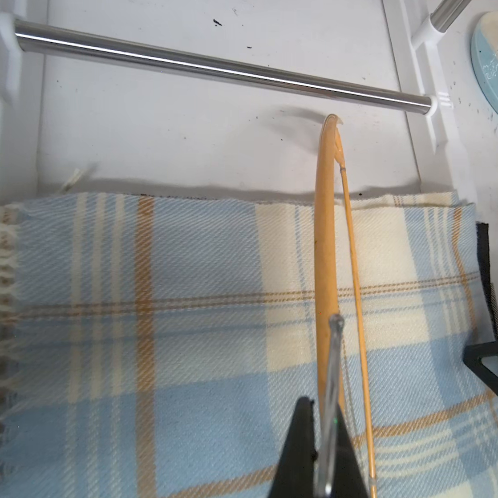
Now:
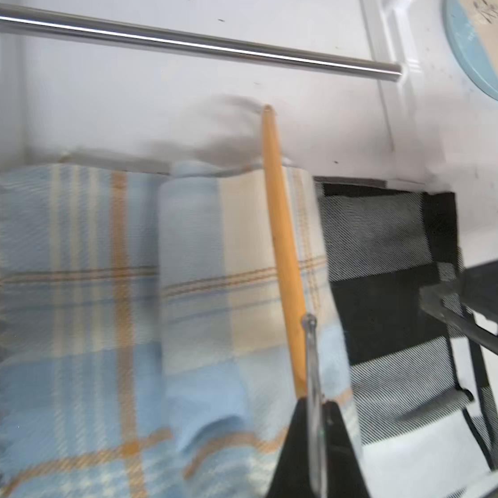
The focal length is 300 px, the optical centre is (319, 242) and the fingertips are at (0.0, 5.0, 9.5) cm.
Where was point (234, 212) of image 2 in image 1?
[266, 234]
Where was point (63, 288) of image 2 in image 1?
[82, 323]
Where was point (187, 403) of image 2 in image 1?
[212, 456]
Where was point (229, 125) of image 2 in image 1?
[253, 150]
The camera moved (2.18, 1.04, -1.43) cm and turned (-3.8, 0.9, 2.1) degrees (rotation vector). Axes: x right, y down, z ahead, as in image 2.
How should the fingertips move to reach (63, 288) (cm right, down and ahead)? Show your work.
In image 1: (82, 323)
Lens distortion: small
With the camera's turn undone = (82, 323) rotated by (3.8, -0.9, -2.1) degrees = (81, 311)
Parallax in y = 311 - 288 = 23 px
Pixels from centre = 311 - 242 = 69 px
Depth = (focal length * move down - pixels from centre * move ahead) / parallax = (300 * 1.04 - 69 * (-1.43)) / 23 = (312 - (-98.67)) / 23 = 410.67 / 23 = 17.9 cm
Right of the camera: about -15.3 cm
Down from the camera: about 2.5 cm
From the fingertips = (right, down, depth) - fingertips = (-15.3, 2.5, 17.9) - (0.0, 5.0, 9.5) = (-15.3, -2.5, 8.4) cm
Between the fingers? no
